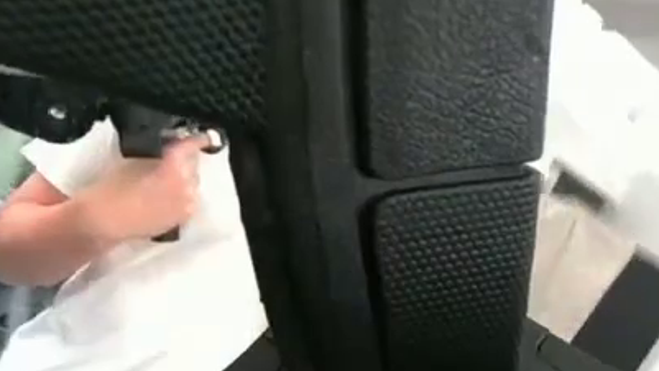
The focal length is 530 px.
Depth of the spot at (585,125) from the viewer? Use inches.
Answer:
151.6 inches
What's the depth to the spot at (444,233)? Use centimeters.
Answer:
6.1 centimeters
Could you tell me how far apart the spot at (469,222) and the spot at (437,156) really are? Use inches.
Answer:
0.4 inches
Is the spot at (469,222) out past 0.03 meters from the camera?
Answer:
yep
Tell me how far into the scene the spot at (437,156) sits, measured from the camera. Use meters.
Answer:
0.059 meters
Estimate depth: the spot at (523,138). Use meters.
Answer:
0.061 meters
